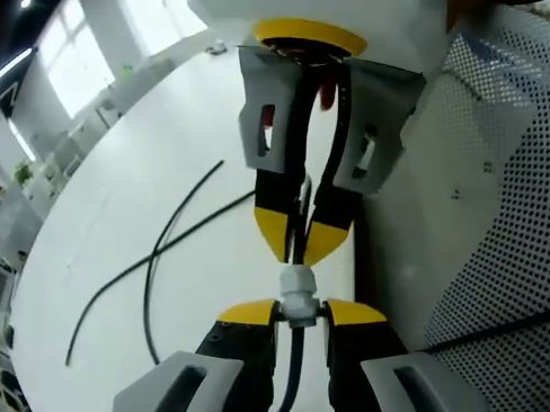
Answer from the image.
Q: Report the depth value at the spot at [271, 262].
A: approximately 253 millimeters
Q: Work out how far the spot at [316, 124] is from the camera's viewpoint.
A: approximately 388 millimeters
Q: farther from camera: the spot at [214, 268] or the spot at [170, 151]?
A: the spot at [170, 151]
Q: I'd like the distance from the camera to the spot at [204, 236].
A: approximately 308 millimeters
Q: The spot at [311, 136] — depth?
A: approximately 370 millimeters
